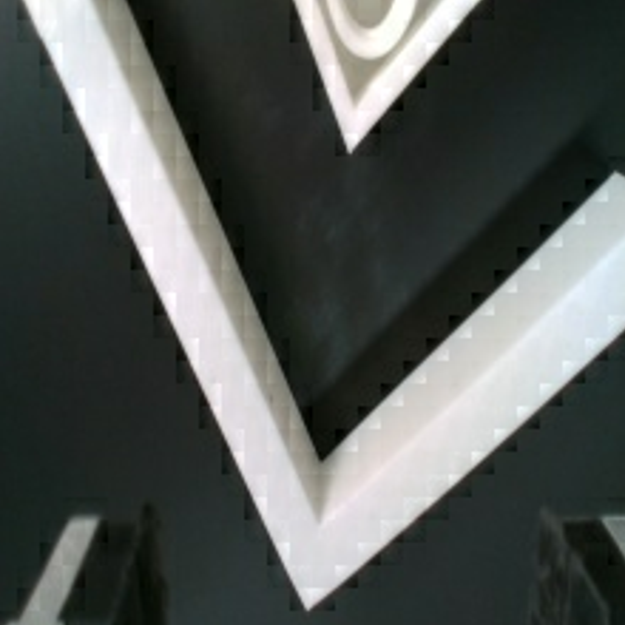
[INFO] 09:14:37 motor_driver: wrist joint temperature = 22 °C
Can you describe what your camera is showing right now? I see a white V-shaped piece with a pointed corner on a dark surface, part of another pale pointed piece with a curved shape inside it at the top, and bits of my gripper at the lower edges.
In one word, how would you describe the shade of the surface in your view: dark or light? Dark
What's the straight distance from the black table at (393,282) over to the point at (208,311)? ~82 millimeters
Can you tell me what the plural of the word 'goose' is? The plural of 'goose' is 'geese'.
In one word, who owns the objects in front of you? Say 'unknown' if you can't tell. Unknown
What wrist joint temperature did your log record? 22 °C
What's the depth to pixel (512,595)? ~235 millimeters
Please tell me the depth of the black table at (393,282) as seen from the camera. ~204 millimeters
